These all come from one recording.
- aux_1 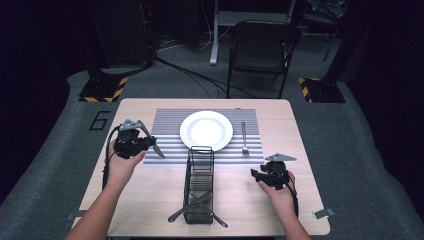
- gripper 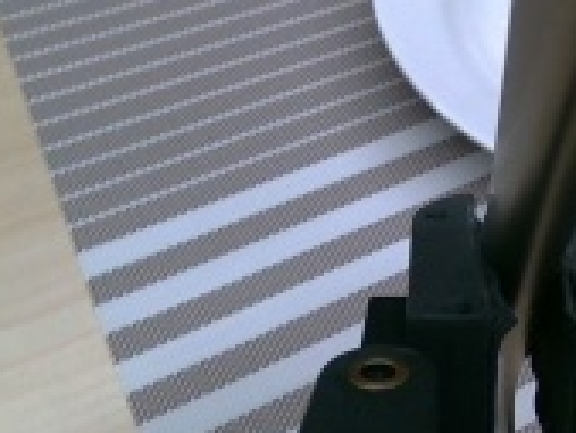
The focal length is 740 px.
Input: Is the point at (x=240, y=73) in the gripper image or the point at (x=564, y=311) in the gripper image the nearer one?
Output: The point at (x=564, y=311) in the gripper image.
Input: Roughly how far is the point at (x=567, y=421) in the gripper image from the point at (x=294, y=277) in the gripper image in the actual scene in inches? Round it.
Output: 7 in.
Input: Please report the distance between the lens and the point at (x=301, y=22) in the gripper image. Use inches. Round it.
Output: 13 in.
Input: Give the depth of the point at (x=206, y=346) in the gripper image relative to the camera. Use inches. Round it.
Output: 10 in.
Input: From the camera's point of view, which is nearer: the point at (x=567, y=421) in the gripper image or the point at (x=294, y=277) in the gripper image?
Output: The point at (x=567, y=421) in the gripper image.
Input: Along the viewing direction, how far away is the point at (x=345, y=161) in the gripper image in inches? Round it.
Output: 11 in.
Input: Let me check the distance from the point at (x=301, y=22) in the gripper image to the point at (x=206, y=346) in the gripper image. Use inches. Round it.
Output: 6 in.
